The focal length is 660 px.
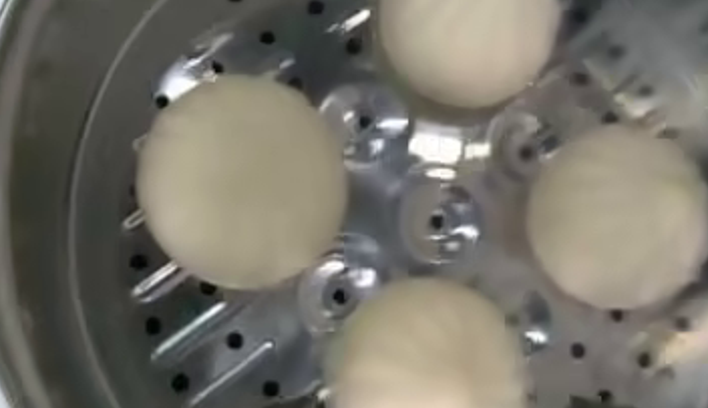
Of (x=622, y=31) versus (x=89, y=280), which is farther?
(x=622, y=31)

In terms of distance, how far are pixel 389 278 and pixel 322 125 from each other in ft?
0.225

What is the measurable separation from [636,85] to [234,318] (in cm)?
20.4

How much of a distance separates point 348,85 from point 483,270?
3.76 inches

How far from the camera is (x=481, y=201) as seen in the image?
0.276 meters

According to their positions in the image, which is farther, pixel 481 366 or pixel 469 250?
pixel 469 250

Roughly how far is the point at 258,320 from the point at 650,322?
0.542ft

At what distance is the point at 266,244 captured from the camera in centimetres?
22.0

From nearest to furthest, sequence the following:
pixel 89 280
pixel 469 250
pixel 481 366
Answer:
pixel 481 366
pixel 89 280
pixel 469 250

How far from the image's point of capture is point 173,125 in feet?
0.742

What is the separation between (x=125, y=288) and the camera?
252 mm

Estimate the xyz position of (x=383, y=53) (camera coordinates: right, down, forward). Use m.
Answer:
(0.013, -0.063, 0.281)

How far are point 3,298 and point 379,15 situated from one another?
0.171 m

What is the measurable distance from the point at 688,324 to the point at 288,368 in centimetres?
17.2

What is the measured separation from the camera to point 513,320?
0.882 ft

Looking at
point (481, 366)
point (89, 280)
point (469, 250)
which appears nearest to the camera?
point (481, 366)

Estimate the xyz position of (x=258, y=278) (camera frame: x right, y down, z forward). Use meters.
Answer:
(-0.032, 0.026, 0.227)

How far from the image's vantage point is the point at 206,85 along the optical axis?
9.20 inches

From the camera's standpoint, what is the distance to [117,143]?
260mm

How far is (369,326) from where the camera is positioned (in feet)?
0.743

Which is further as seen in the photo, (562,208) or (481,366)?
(562,208)

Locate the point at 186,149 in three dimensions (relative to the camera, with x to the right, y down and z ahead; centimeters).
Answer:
(-5.4, -1.7, 22.1)

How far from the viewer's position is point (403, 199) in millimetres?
274
